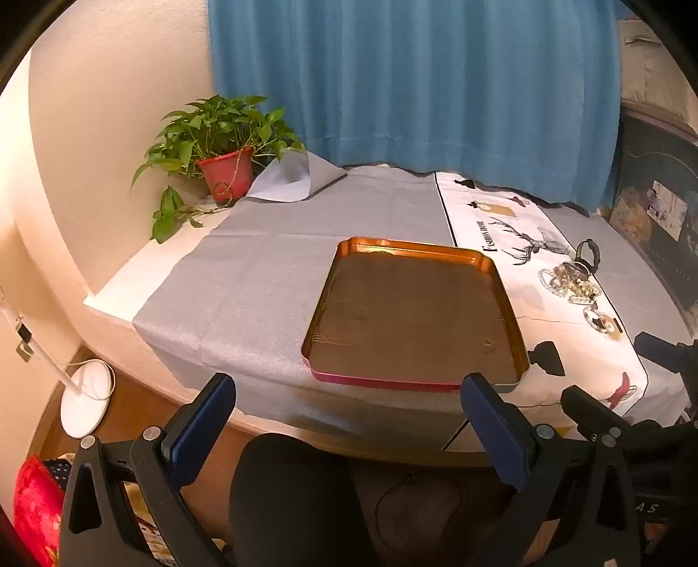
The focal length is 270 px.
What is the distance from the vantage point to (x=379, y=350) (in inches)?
11.54

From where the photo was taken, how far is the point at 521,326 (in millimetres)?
301

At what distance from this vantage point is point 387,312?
334mm

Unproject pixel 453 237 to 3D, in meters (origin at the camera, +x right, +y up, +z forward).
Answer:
(0.199, 0.109, 0.471)

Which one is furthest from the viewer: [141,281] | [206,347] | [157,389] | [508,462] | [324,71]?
[157,389]

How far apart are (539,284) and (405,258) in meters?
0.236

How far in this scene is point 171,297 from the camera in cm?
37.6

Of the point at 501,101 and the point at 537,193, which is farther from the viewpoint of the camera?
the point at 537,193

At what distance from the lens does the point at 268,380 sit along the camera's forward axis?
30.0 centimetres

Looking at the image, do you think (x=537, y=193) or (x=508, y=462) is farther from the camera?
(x=537, y=193)

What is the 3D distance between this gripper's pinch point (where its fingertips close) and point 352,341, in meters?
0.174

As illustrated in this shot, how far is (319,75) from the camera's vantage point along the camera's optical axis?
56.7cm

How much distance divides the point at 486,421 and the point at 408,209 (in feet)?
1.783

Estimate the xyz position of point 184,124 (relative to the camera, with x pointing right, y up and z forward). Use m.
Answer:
(-0.369, 0.391, 0.435)

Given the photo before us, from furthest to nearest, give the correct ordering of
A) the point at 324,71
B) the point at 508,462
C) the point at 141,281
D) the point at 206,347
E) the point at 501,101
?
1. the point at 324,71
2. the point at 501,101
3. the point at 141,281
4. the point at 206,347
5. the point at 508,462

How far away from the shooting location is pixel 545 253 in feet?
1.420

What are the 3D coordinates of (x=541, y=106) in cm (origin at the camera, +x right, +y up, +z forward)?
(52.1, 51.0, 43.8)

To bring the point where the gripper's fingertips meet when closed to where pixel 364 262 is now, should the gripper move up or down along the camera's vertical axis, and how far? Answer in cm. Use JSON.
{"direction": "up", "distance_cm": 8.7}

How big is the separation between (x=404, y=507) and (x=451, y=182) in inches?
36.32

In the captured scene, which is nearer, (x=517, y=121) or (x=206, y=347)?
(x=206, y=347)

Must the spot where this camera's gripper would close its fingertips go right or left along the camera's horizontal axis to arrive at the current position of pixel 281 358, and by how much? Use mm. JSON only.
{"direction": "left", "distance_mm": 74}

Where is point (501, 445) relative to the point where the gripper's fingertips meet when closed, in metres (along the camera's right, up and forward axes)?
(0.049, -0.012, -0.066)

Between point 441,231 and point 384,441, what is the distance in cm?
38.8

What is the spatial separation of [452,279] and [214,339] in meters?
0.341

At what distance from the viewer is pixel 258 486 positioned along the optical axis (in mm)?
187

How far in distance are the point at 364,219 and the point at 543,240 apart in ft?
1.328

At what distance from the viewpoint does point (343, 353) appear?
0.963 ft
